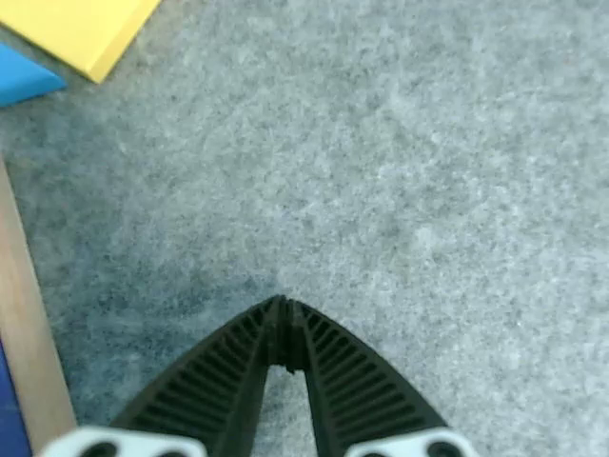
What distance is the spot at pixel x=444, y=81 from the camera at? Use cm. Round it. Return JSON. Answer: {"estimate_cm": 14}
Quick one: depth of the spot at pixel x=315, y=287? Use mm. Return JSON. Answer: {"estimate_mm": 137}
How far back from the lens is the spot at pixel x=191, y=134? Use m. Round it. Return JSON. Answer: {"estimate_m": 0.14}
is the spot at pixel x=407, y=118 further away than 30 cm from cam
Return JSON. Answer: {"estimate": false}
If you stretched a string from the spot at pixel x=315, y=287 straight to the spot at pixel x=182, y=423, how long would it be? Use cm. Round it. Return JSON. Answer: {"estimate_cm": 6}
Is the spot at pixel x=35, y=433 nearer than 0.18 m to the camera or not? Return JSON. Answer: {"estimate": true}
